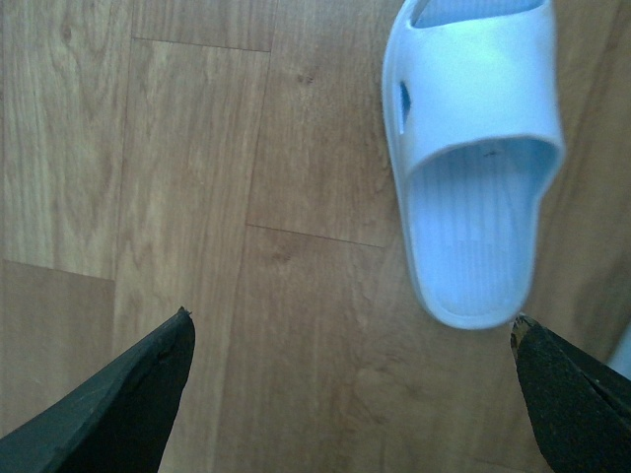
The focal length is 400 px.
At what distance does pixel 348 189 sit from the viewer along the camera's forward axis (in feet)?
0.95

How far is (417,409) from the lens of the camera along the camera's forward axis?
0.32m

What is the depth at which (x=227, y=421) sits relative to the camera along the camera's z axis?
0.34 metres

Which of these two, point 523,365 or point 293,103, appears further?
point 293,103

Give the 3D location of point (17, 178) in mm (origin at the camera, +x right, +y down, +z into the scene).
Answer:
(-247, -53, 324)

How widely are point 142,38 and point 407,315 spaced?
28.6cm

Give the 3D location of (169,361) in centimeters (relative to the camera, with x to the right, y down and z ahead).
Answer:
(-3.2, 2.6, 8.6)

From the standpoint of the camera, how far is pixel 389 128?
26.2 centimetres

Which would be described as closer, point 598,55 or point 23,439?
point 23,439

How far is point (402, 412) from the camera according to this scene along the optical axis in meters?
0.32

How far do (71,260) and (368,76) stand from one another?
28.4cm

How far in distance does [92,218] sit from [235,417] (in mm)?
207

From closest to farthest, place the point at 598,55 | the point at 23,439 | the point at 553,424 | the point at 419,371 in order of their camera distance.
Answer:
the point at 23,439 < the point at 553,424 < the point at 598,55 < the point at 419,371

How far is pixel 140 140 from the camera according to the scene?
0.30m

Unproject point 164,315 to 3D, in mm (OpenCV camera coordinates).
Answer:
(-127, 62, 331)

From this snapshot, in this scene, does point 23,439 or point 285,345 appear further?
point 285,345

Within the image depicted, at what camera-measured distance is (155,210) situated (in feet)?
1.03

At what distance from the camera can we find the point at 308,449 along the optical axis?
33.6 centimetres

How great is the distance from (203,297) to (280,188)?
0.11 m

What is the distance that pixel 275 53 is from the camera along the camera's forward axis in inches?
10.81

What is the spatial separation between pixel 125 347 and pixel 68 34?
25.4 centimetres

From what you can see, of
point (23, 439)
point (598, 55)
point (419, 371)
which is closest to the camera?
point (23, 439)

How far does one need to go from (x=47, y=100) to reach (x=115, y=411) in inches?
12.89
